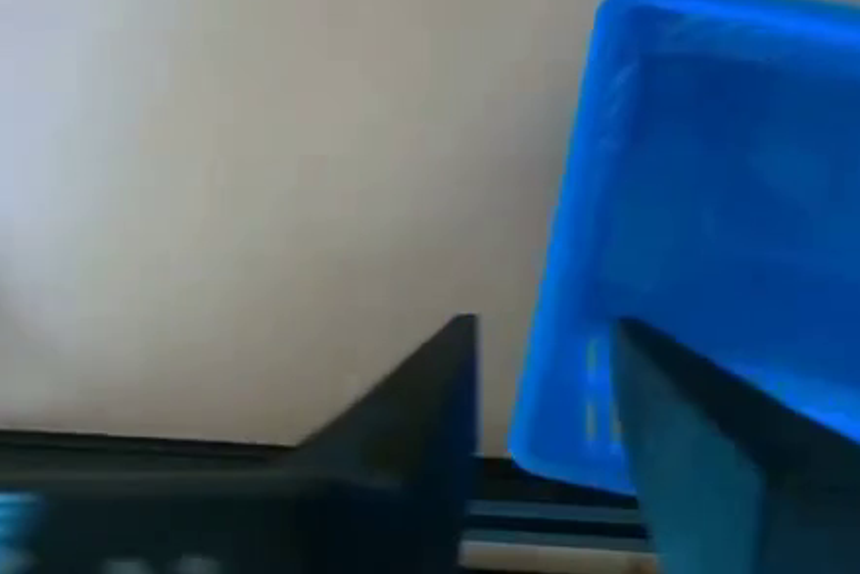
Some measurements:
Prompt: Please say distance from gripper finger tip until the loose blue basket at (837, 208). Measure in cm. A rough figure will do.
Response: 16

